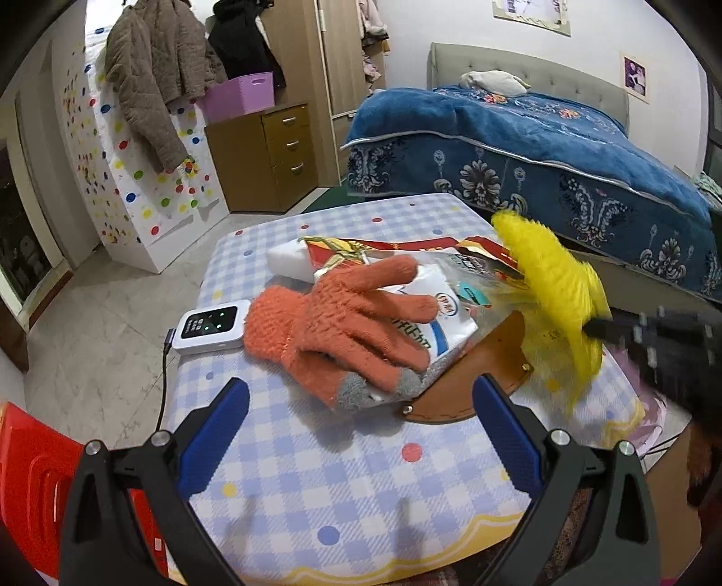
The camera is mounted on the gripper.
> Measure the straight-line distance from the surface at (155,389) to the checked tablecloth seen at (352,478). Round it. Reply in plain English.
Roughly 0.88 meters in a straight line.
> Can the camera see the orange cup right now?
No.
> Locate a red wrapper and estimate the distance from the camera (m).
(357,248), 0.30 meters
